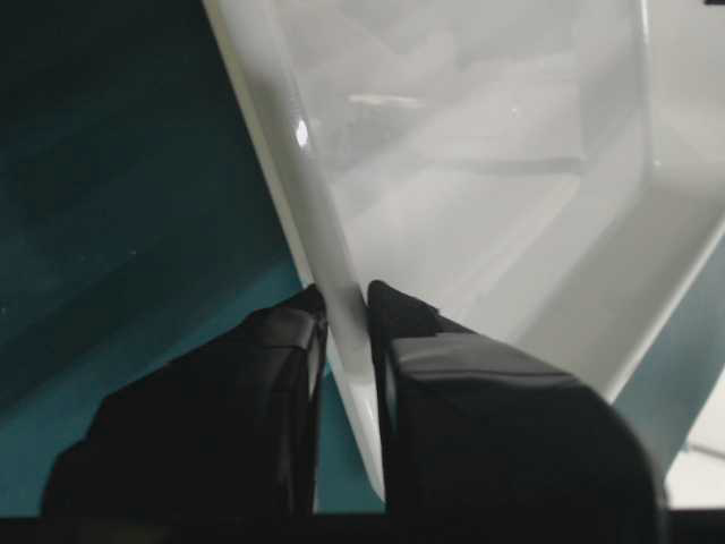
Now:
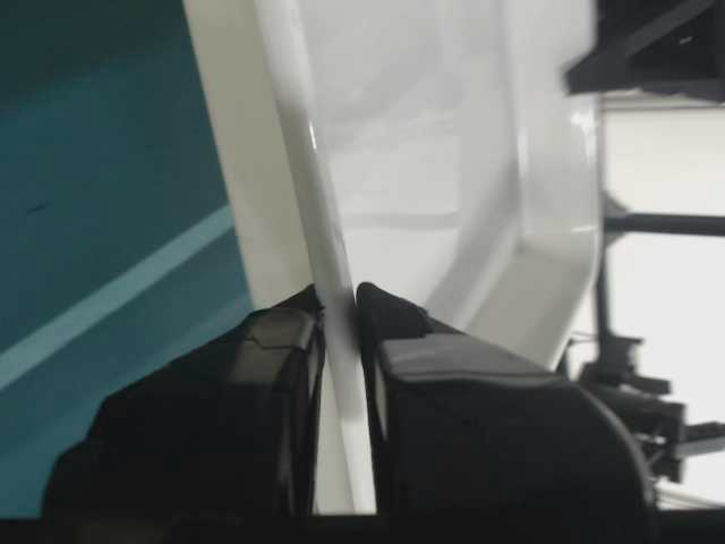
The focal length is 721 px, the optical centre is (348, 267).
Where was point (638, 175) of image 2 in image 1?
out of view
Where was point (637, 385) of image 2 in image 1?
out of view
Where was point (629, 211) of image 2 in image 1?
out of view
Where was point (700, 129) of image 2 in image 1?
out of view
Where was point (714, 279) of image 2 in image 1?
out of view
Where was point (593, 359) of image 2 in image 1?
out of view
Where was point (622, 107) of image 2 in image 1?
out of view
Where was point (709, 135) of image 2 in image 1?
out of view
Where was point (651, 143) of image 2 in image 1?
out of view
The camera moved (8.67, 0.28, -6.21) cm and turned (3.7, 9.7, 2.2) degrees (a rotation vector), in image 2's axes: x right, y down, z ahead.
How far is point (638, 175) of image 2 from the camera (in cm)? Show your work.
Same point in image 1: out of view, so can't triangulate
Depth ≈ 135.4 cm
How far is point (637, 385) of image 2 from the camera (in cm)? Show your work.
Same point in image 1: out of view, so can't triangulate
Depth ≈ 88.2 cm
